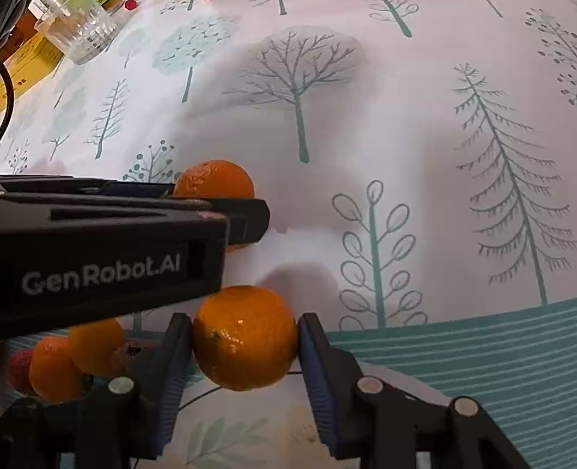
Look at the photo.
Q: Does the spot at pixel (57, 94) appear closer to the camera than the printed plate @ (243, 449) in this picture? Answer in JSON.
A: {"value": false}
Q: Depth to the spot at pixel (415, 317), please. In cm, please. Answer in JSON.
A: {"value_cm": 13.3}
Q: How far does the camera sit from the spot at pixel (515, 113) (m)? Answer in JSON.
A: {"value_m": 0.151}
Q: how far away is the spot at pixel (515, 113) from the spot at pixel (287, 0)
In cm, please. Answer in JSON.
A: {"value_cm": 20.8}
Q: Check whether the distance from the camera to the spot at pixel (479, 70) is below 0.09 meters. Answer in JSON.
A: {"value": false}
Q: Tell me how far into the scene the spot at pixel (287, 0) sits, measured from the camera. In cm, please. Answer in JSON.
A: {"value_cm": 24.1}
